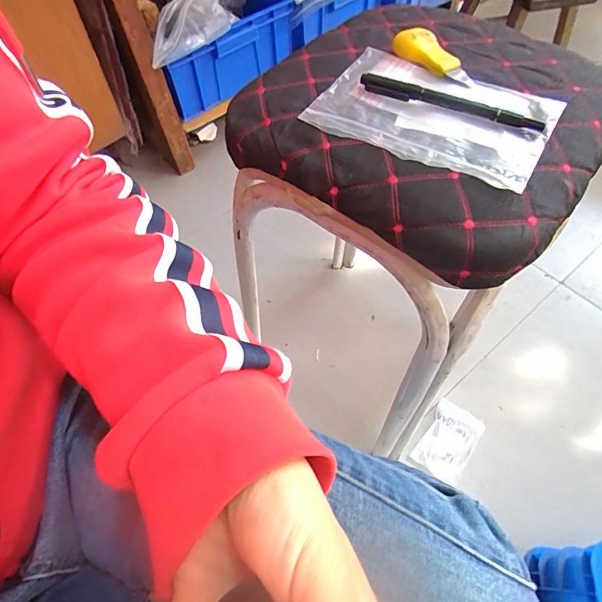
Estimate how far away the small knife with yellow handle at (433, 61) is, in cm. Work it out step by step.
Edge pixels: (392, 42), (474, 82)
True size across the line of sight ≈ 7.7 cm
Size in the image = √((474 - 392)² + (82 - 42)²) = 91 px
Focal length ≈ 410 px
Depth = focal length × true size / size in the image = 410 × 7.7 / 91 = 34.7 cm
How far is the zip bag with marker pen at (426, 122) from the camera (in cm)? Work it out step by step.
Edge pixels: (328, 89), (545, 148)
True size across the line of sight ≈ 16.9 cm
Size in the image = √((545 - 328)² + (148 - 89)²) = 225 px
Depth = focal length × true size / size in the image = 410 × 16.9 / 225 = 30.8 cm
